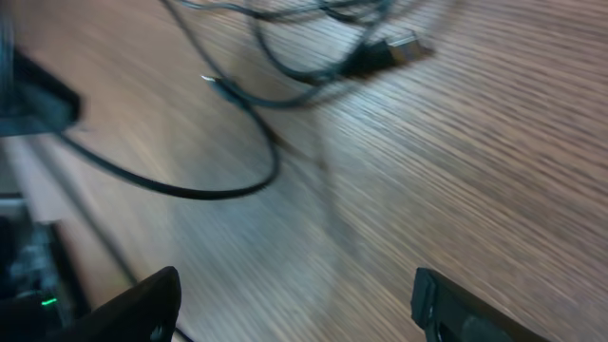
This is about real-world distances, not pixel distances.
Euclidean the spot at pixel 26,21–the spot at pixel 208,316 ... 74 centimeters
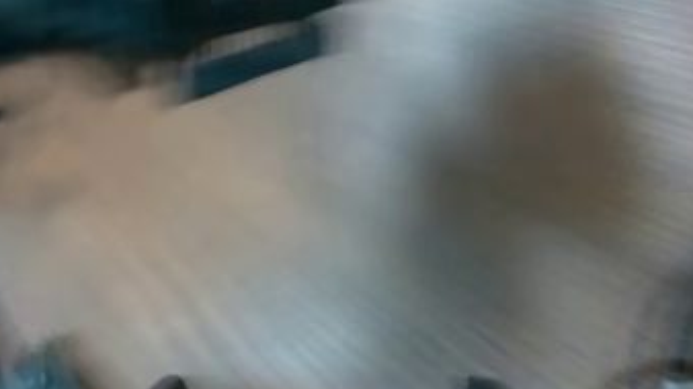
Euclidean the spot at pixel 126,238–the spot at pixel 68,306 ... 10 centimeters
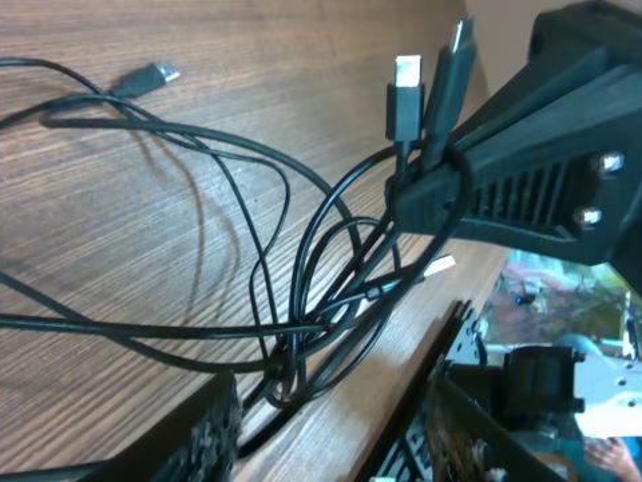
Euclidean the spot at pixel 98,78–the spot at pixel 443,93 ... 23 centimeters
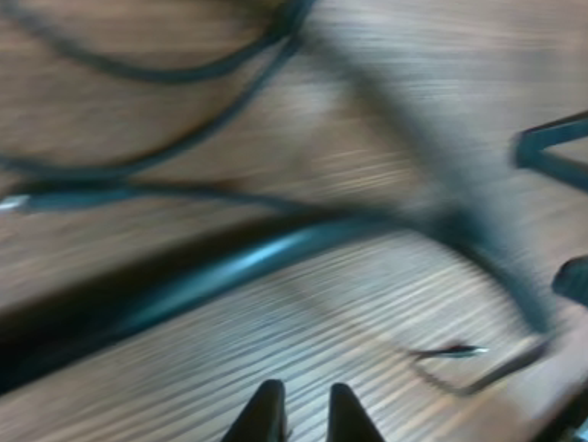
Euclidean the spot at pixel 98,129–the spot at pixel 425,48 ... 17 centimeters
